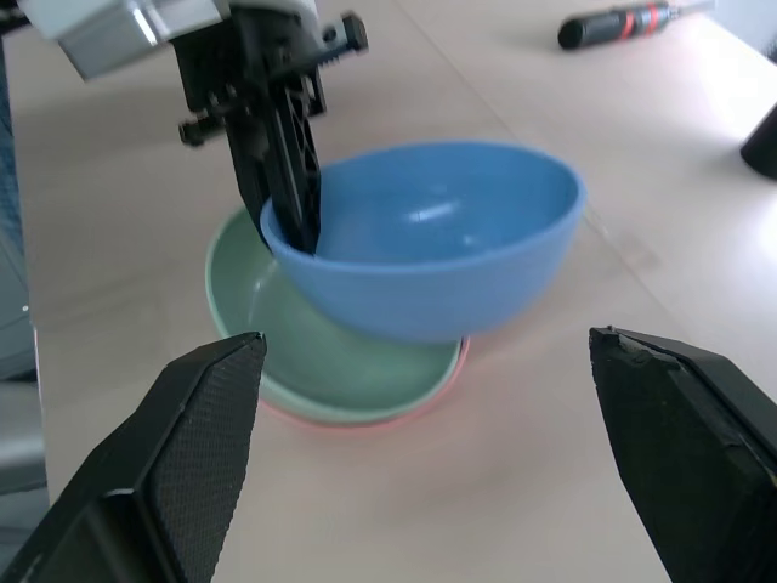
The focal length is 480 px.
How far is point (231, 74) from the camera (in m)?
0.203
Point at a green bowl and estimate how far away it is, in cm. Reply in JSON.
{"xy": [330, 375], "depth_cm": 26.0}
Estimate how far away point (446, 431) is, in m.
0.272
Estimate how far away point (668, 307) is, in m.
0.343
